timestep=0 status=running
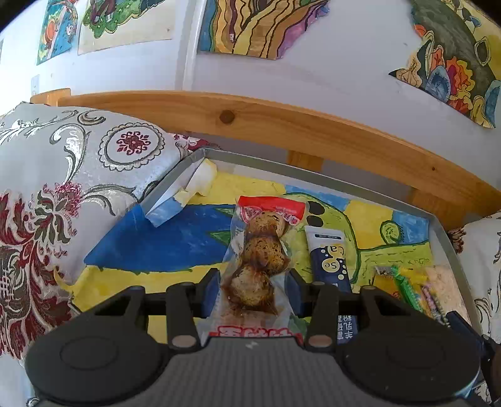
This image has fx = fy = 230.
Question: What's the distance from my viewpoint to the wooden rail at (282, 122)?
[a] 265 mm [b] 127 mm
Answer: a

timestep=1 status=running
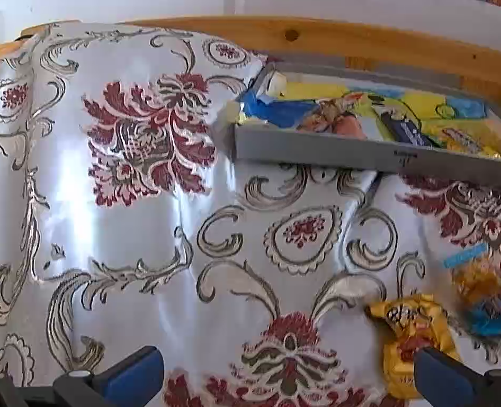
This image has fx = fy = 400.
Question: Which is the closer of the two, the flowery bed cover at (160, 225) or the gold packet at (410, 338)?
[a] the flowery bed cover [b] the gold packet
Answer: b

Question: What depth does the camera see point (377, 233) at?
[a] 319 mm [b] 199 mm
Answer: a

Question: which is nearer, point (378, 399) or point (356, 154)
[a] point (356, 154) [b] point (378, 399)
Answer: b

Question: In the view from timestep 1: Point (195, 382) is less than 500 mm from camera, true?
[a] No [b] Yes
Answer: b

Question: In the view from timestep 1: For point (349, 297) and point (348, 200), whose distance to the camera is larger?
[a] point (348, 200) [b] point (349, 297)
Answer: a

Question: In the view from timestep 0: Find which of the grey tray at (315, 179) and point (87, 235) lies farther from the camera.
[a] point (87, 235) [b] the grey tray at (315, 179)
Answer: b

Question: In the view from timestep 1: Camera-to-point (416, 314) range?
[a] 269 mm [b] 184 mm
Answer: a

